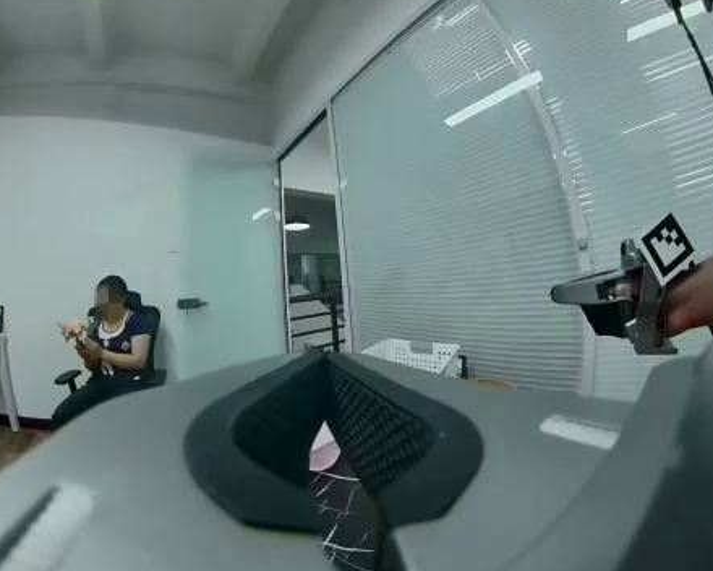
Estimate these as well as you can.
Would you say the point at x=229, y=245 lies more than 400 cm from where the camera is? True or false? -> False
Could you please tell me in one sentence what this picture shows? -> It shows a wide-angle view past a gripper's dark jaws into an office-like room, with a seated person on the left and a second gripper device on the right.
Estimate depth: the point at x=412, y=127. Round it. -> ~101 cm
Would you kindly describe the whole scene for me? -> This is an indoor room with pale walls, a partly open doorway and large glass panels with blinds behind them. A person sits in a black office chair on the left holding flowers, while a white plastic basket stands near the glass. Dark gripper jaws fill the lower foreground, and on the right a hand is near another gripper device bearing a black-and-white square marker.
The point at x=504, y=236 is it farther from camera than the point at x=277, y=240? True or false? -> False
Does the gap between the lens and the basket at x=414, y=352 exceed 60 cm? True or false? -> True
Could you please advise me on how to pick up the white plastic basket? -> Please grip it gently by its rim and keep it level as you lift, in case there is something inside.
